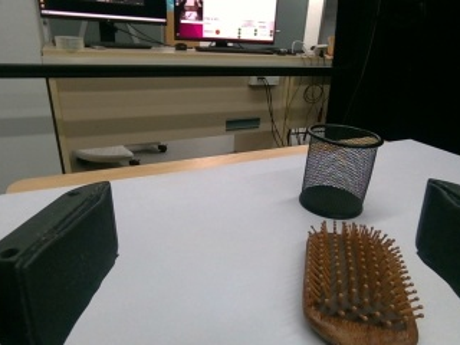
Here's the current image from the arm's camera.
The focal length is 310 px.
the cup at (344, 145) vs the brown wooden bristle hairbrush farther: The cup
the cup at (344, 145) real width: 7.6 cm
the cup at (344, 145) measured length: 11.8 cm
